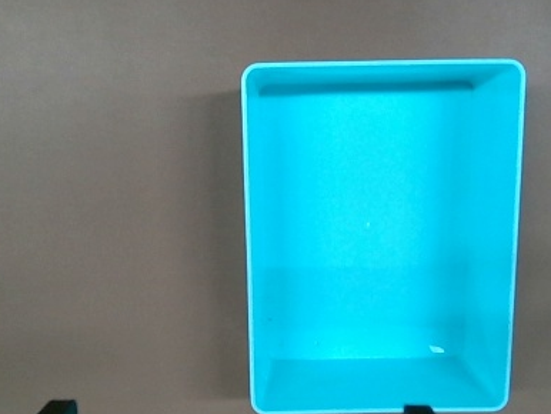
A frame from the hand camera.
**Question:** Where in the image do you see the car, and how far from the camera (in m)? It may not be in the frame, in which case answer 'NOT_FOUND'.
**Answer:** NOT_FOUND

**Question:** Find the cyan bin. Give the pixel, then the depth in m. It may not be in the frame, in which case answer 'NOT_FOUND'.
**Answer:** <253, 227>, 0.50 m

